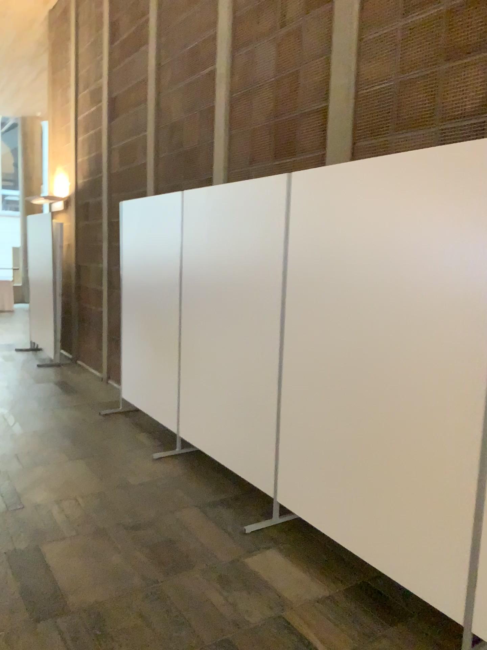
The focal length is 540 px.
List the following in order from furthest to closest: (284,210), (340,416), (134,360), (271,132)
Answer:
(134,360) → (271,132) → (284,210) → (340,416)

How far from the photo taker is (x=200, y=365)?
373 centimetres

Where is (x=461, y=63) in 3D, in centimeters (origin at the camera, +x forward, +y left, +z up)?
(224, -90, 107)

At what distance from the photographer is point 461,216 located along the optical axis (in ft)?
6.52

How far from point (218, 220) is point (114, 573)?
208 centimetres

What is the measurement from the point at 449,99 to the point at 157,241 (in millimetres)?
2528

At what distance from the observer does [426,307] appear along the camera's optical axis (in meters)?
2.13

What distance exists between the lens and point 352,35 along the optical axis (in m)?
2.73

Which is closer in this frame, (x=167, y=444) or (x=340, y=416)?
(x=340, y=416)

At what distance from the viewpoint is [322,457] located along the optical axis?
2.70 meters

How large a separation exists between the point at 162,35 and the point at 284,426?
3.51 metres

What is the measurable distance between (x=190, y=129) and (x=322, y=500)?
9.83 ft

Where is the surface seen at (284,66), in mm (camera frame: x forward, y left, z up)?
(3232, -235, 1529)

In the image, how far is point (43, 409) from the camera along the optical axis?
4992 millimetres

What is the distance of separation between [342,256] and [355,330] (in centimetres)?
35

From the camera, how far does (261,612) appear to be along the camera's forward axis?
2.30 meters

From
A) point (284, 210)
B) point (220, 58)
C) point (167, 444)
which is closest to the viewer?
point (284, 210)

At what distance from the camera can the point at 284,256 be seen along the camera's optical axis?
9.47 ft

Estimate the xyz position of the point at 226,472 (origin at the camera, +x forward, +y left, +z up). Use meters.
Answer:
(3.64, 0.13, -1.00)

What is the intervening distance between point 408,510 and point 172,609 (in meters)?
1.07

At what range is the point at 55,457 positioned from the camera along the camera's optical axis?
3.88 meters

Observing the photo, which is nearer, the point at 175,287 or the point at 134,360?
the point at 175,287

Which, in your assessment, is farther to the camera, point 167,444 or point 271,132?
point 167,444
